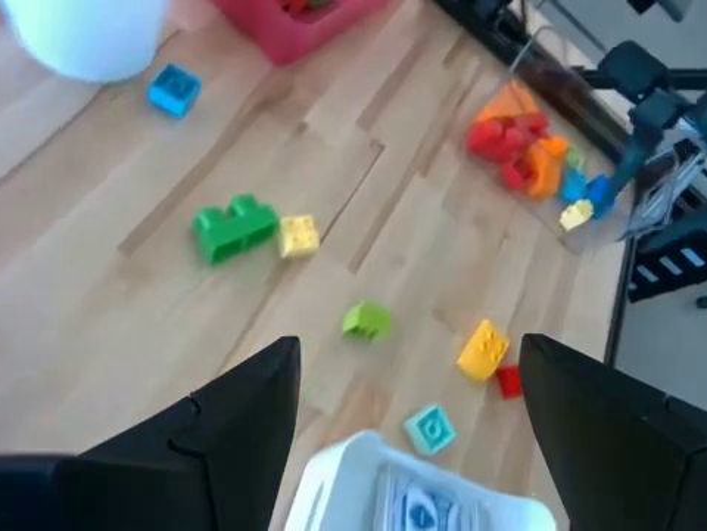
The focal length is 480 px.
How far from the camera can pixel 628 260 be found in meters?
0.654

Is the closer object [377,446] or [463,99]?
[377,446]

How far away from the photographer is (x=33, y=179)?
370 mm

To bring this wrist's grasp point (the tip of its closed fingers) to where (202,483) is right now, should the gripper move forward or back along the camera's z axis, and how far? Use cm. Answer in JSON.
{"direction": "back", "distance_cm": 5.0}

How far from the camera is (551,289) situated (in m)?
0.568

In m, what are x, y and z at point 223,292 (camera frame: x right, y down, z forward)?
(-0.108, 0.023, 0.401)

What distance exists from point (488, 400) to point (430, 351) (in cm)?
7.9

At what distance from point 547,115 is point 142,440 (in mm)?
745

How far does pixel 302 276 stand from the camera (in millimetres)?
437

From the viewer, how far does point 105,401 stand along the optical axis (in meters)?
0.339

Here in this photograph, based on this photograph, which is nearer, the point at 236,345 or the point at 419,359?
the point at 236,345

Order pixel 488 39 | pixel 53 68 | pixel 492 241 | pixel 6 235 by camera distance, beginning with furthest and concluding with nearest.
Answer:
pixel 488 39 → pixel 492 241 → pixel 53 68 → pixel 6 235

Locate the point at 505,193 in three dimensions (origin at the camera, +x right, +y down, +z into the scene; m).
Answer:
(0.192, -0.090, 0.592)

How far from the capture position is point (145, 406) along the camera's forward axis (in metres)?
0.349

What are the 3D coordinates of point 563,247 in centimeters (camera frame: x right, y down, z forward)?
(27.1, -2.4, 60.4)

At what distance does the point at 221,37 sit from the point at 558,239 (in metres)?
0.461

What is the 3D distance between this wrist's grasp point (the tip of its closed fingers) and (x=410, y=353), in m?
0.356

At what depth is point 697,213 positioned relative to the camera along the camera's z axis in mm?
323

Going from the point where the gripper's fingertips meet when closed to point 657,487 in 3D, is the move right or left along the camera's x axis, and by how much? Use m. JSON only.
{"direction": "right", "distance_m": 0.026}

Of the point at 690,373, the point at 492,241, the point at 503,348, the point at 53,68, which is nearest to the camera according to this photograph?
the point at 53,68

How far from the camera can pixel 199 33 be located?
0.481 meters

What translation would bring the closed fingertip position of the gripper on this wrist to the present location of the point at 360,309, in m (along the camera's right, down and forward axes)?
(-0.008, 0.018, 0.307)

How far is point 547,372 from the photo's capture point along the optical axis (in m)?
0.090

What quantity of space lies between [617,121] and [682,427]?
799 millimetres

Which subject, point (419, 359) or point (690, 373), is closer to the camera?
point (419, 359)

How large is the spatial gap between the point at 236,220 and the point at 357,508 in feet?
0.825

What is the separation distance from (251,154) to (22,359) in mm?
249
